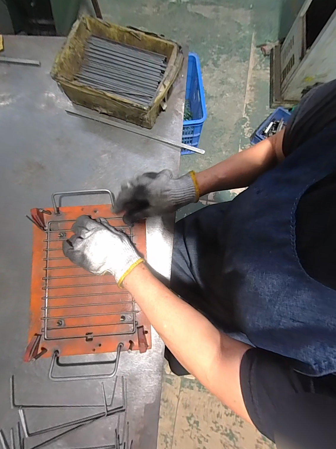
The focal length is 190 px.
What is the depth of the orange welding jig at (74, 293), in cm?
39.2
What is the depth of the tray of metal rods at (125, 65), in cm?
45.0
